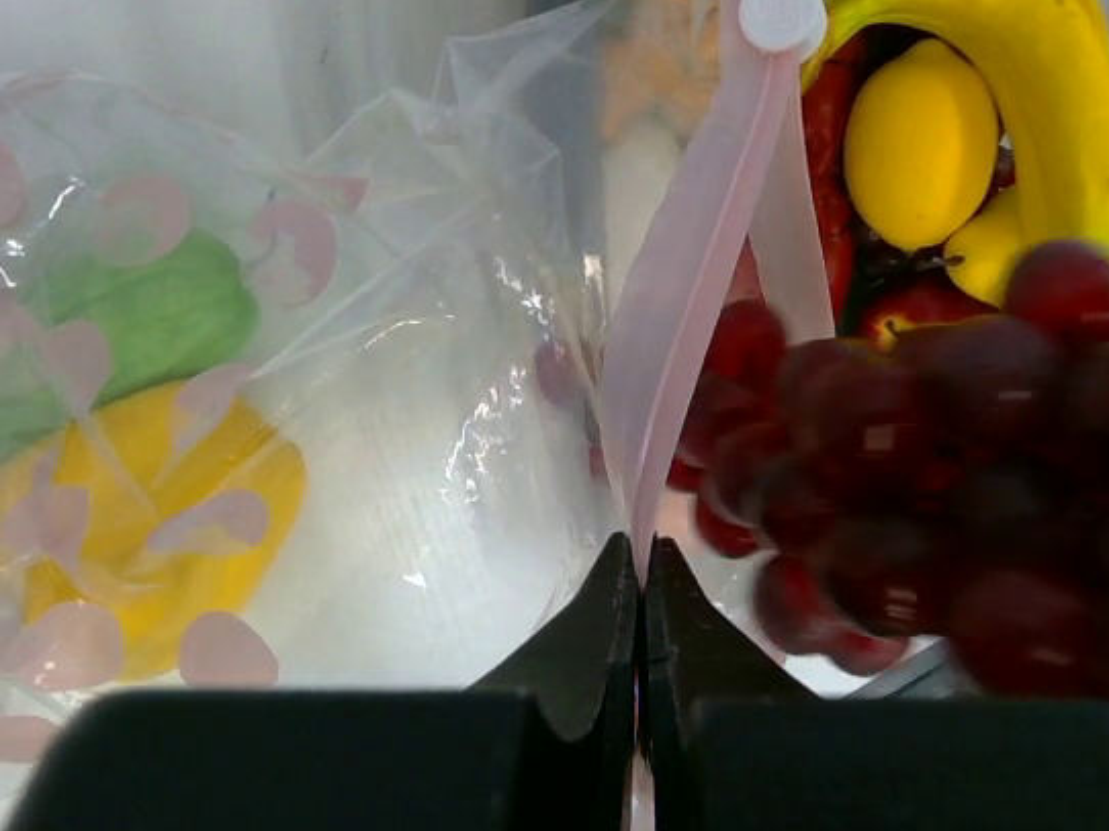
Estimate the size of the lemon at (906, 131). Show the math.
True span ≈ 7.8 cm
Edges: (861, 85), (981, 206)
Span in pixels = √((981 − 861)² + (206 − 85)²) = 170 px
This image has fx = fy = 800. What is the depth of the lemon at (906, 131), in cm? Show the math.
Distance from the camera = focal length × true span / span in pixels = 800 × 7.8 / 170 = 36.7 cm
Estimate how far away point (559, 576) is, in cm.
36.5
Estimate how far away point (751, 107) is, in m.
0.149
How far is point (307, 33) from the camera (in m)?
0.298
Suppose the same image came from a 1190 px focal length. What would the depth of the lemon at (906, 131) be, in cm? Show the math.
Distance from the camera = focal length × true span / span in pixels = 1190 × 7.8 / 170 = 54.6 cm
